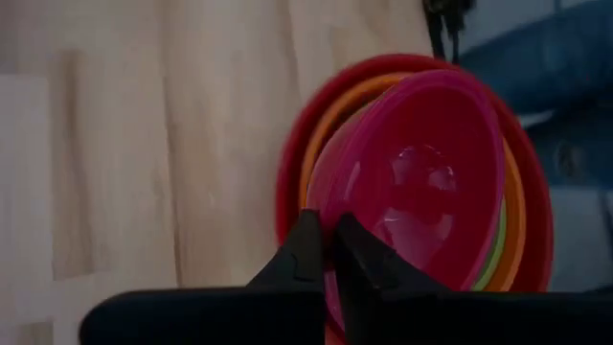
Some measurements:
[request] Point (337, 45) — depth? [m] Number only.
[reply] 0.370
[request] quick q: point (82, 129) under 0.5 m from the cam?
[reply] Yes.
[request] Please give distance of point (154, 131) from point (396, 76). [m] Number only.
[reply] 0.224
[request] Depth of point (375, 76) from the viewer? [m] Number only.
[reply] 0.256
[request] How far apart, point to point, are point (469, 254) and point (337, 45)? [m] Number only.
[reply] 0.303
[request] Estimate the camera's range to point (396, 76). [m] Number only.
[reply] 0.261
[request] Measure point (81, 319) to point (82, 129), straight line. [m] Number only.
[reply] 0.159
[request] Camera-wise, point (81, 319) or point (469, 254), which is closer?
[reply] point (469, 254)
